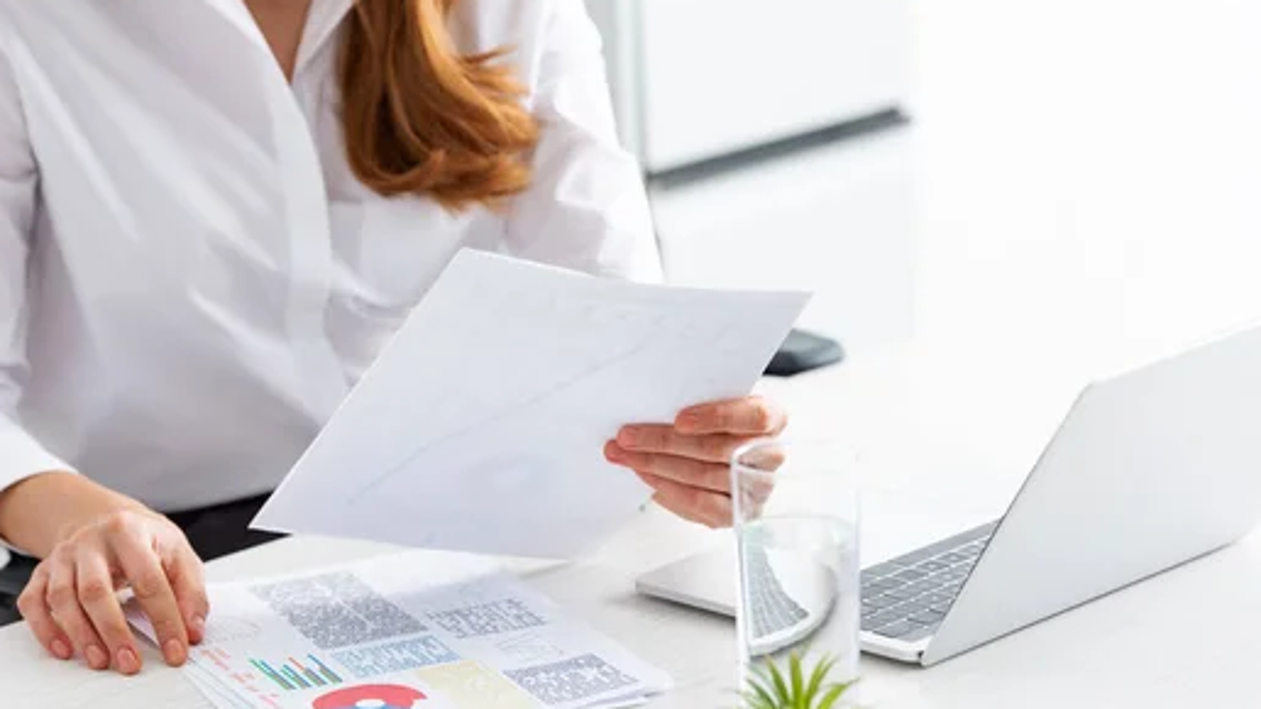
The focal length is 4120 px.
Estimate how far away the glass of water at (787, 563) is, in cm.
234.6
